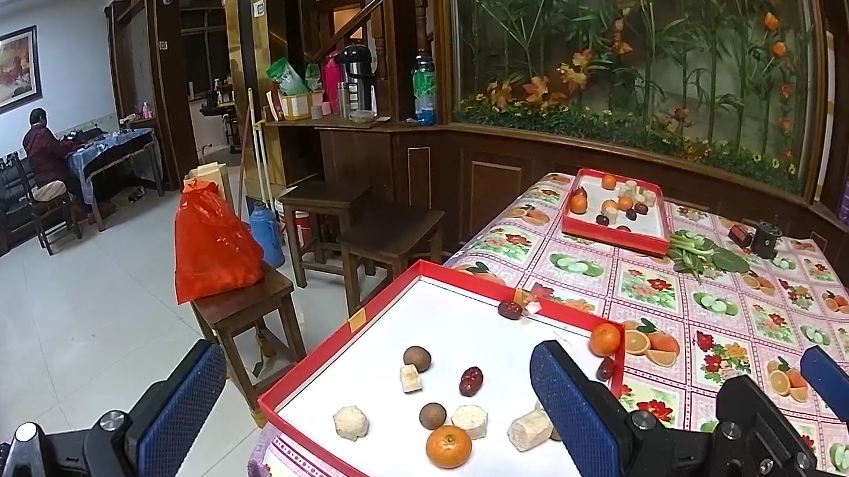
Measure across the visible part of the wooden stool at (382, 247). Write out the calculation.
Real size ≈ 44.6 cm
Edge pixels: (344, 270), (443, 212)
Apparent size = √((443 - 344)² + (270 - 212)²) = 115 px
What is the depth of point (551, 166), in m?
1.362
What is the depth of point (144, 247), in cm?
232.3
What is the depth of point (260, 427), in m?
1.036
